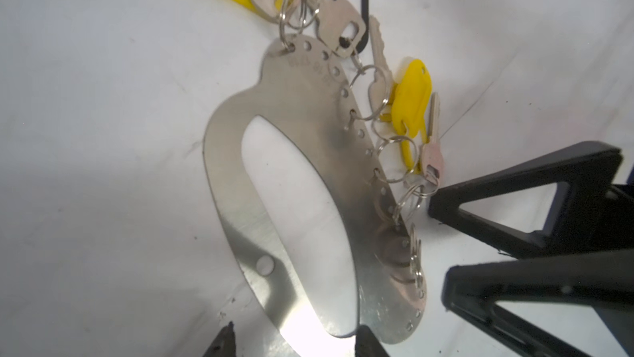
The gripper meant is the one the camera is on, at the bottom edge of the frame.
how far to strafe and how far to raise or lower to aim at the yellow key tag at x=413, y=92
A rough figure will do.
right: 7 cm / up: 7 cm
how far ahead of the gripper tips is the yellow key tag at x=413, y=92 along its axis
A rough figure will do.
10 cm
